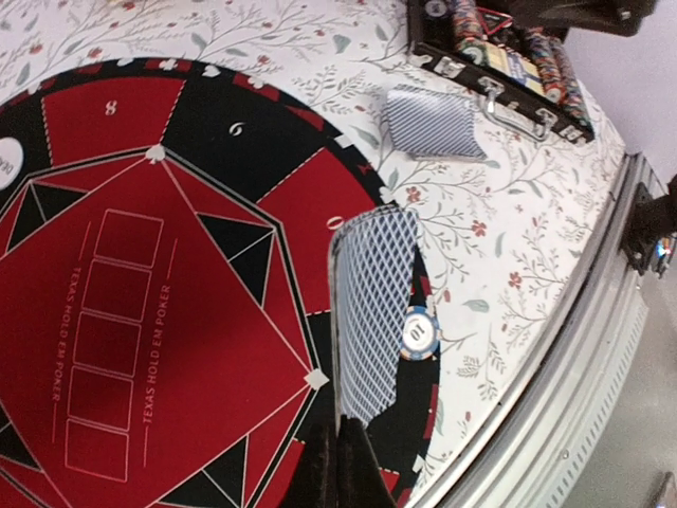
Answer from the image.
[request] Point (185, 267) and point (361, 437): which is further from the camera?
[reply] point (185, 267)
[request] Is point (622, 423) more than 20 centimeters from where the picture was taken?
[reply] Yep.
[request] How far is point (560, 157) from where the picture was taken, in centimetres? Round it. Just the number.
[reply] 40
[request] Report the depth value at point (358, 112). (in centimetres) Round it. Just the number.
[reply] 31
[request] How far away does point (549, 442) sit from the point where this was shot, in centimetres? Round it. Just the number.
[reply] 28
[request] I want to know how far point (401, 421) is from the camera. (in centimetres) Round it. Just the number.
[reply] 24
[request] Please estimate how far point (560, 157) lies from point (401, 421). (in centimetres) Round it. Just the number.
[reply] 39
